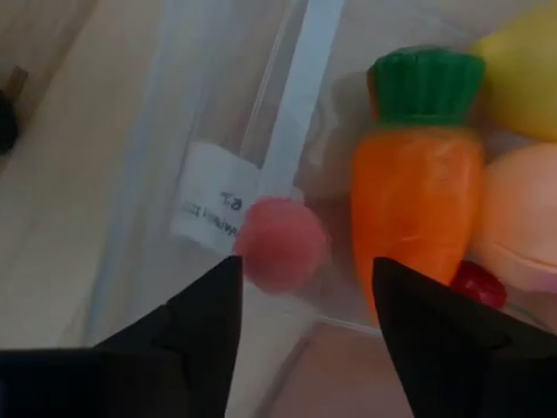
[request] What is the distance between the camera and the peach-orange ball at column 551, row 228?
A. 18.7 cm
B. 7.0 cm
C. 4.3 cm
D. 11.4 cm
[reply] D. 11.4 cm
[request] How far does the surface at column 308, row 345 lie from the point of view of this shot?
A. 74.1 cm
B. 158.9 cm
C. 16.1 cm
D. 34.6 cm
[reply] C. 16.1 cm
[request] Please give distance of the white label at column 212, row 208 from the peach-orange ball at column 551, row 228.
A. 22.0 cm
B. 11.1 cm
[reply] B. 11.1 cm
[request] The white label at column 212, row 208 is less than 7 cm from camera, true?
A. No
B. Yes
[reply] A. No
